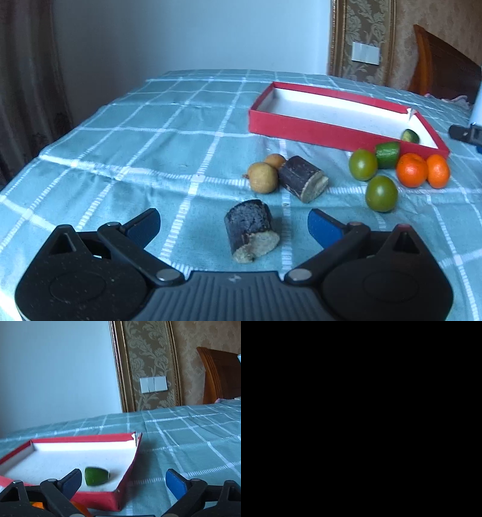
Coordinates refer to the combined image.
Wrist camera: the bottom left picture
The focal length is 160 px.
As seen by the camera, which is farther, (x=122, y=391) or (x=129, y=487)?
(x=122, y=391)

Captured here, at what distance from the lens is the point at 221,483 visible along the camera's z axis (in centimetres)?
18.8

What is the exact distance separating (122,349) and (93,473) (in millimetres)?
789

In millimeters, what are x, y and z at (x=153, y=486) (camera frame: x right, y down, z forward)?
(49, 99, 218)

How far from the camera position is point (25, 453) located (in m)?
0.389

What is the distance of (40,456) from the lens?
0.370m

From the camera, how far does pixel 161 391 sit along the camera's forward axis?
966 millimetres

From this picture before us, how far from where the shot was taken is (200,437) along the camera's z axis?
1.154 feet

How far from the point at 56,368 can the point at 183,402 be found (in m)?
0.877

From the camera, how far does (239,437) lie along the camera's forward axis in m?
0.309

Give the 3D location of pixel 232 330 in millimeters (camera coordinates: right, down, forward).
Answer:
(1096, -914, 1104)

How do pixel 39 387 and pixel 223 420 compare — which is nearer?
pixel 223 420

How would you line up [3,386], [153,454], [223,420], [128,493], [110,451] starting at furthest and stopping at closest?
[3,386], [223,420], [110,451], [153,454], [128,493]

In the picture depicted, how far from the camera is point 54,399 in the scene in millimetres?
906

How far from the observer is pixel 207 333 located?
3.397 ft

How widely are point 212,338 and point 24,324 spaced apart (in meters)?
1.424

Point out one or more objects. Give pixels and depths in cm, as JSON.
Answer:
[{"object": "shallow red box", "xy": [96, 500], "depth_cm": 17.7}]

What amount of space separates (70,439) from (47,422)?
0.625 meters
